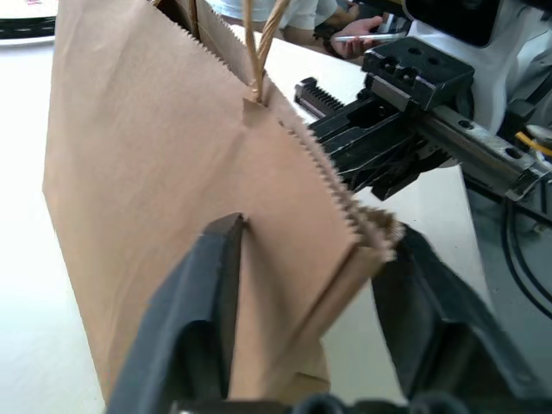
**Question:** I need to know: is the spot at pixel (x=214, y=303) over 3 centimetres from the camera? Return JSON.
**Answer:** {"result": true}

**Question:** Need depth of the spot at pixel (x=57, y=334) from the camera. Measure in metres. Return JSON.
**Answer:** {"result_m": 0.165}

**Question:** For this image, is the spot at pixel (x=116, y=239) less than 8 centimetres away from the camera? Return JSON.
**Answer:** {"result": false}

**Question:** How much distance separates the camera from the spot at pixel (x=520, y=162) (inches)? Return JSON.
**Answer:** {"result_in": 4.5}

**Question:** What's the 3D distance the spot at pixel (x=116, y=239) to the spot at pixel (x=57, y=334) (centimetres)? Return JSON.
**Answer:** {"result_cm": 6.9}

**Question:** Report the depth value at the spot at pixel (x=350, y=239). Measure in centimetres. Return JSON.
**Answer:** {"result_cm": 7.2}

